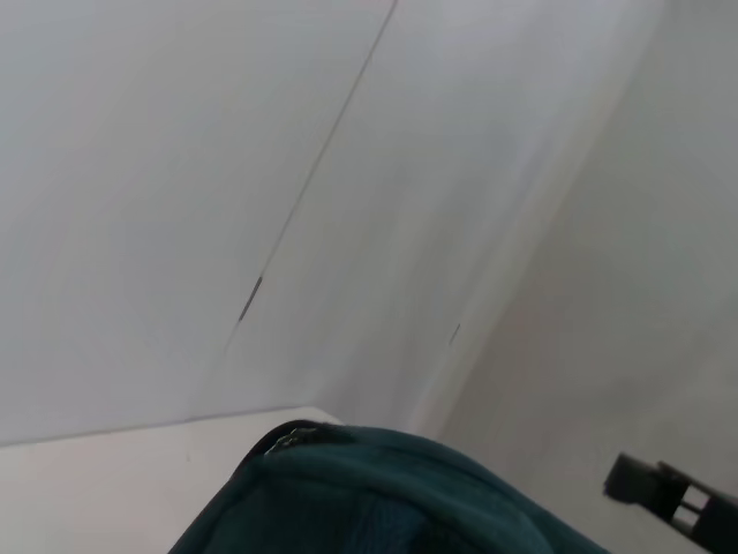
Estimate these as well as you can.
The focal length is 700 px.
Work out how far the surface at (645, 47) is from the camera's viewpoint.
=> Approx. 5.1 ft.
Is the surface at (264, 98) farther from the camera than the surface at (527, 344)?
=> No.
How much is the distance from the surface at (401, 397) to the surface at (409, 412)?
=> Approx. 0.4 ft.
